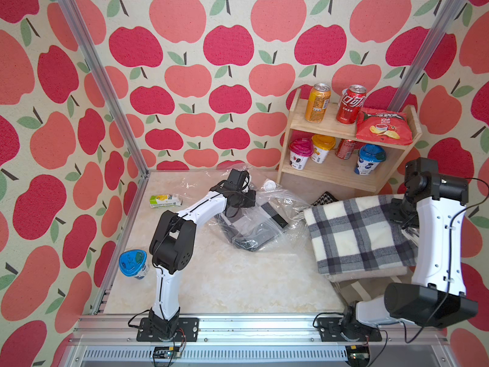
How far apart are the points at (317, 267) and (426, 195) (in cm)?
47.1
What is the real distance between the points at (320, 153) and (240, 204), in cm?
39.5
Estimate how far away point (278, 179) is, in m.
0.996
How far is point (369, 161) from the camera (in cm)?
86.5
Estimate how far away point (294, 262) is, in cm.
91.3
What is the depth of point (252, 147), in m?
1.166
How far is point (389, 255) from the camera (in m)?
0.712
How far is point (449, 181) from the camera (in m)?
0.452
